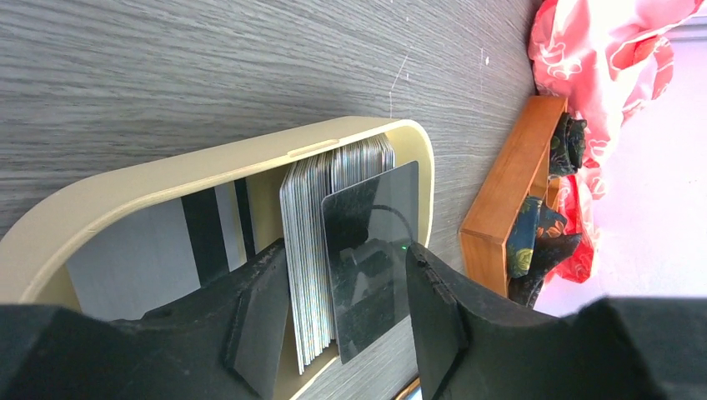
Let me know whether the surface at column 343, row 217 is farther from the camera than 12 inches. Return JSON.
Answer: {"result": false}
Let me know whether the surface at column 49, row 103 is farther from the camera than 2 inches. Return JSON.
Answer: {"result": true}
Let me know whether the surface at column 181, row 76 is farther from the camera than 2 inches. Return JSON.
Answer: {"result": true}
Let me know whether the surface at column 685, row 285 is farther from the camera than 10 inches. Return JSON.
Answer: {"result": true}
